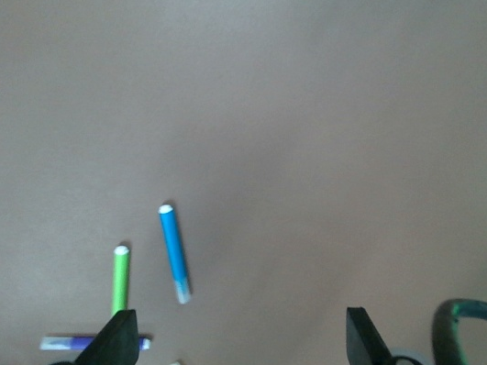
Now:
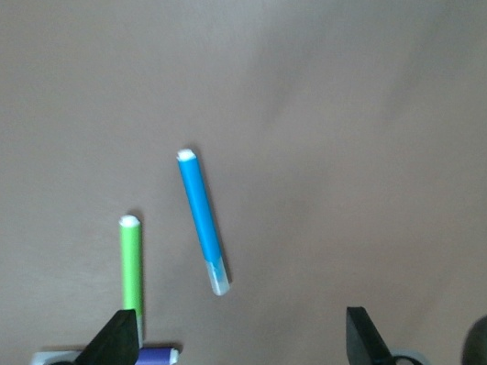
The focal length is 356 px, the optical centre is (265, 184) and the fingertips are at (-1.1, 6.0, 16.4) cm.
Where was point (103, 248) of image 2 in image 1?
[99, 266]
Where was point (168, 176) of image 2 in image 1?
[152, 220]
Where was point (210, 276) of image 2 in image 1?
[176, 290]
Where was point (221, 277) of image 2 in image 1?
[185, 291]
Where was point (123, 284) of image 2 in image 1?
[113, 293]
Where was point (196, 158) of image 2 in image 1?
[173, 210]
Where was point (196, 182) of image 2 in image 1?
[171, 227]
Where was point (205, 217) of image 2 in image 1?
[177, 250]
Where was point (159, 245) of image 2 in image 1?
[141, 266]
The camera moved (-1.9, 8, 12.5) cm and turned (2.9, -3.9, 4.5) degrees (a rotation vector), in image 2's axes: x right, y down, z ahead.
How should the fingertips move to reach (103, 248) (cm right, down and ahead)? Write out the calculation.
Match in image 1: (99, 266)
Lens distortion: small
Without the rotation = (99, 266) rotated by (-2.9, 3.9, -4.5) degrees = (133, 294)
Shift in y = 294 - 248 = 46 px
Pixels from centre = 294 - 184 = 110 px
Depth = (focal length · move down - pixels from centre · move ahead) / shift = (356 · 8 - 110 · 12.5) / 46 = (2848 - 1375) / 46 = 1473 / 46 = 32.0 cm
Right of the camera = (x - centre x) · depth / focal length = (103 - 265) · 32.0 / 356 = -14.6 cm
Down from the camera = (y - centre y) · depth / focal length = (248 - 184) · 32.0 / 356 = 5.8 cm
From the fingertips = (right, down, depth) - fingertips = (-14.6, 5.8, 32.0) - (-1.1, 6.0, 16.4) = (-13.5, -0.2, 15.6) cm
Would closing now pinch that exact spot? no
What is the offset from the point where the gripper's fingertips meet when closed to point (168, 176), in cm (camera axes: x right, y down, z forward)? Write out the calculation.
Match in image 1: (152, 220)
Lens distortion: small
Without the rotation = (152, 220) rotated by (-2.9, 3.9, -4.5) degrees = (181, 245)
Shift in y = 245 - 176 = 69 px
Pixels from centre = 245 - 184 = 61 px
Depth = (focal length · move down - pixels from centre · move ahead) / shift = (356 · 8 - 61 · 12.5) / 69 = (2848 - 762.5) / 69 = 2085.5 / 69 = 30.2 cm
Right of the camera = (x - centre x) · depth / focal length = (168 - 265) · 30.2 / 356 = -8.2 cm
Down from the camera = (y - centre y) · depth / focal length = (176 - 184) · 30.2 / 356 = -0.7 cm
From the fingertips = (right, down, depth) - fingertips = (-8.2, -0.7, 30.2) - (-1.1, 6.0, 16.4) = (-7.1, -6.7, 13.8) cm
Would closing now pinch that exact spot? no
